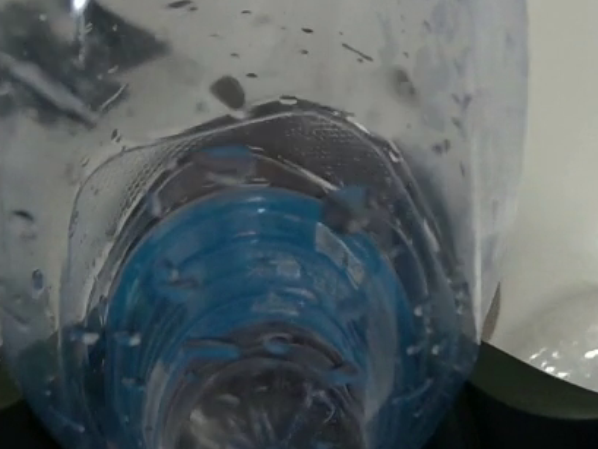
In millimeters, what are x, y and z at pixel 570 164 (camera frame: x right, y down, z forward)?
(208, -46, 448)

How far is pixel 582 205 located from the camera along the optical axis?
442 millimetres

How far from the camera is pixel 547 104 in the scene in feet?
1.503

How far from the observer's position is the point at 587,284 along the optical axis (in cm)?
43.6

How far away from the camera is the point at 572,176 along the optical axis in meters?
0.447

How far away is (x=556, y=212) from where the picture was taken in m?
0.449

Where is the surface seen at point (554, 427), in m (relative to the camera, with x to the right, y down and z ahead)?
(0.023, 0.018, 0.054)

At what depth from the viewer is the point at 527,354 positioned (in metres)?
0.450

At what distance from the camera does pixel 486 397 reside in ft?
0.253

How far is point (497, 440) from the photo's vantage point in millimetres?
67

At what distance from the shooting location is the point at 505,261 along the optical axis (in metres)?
0.463
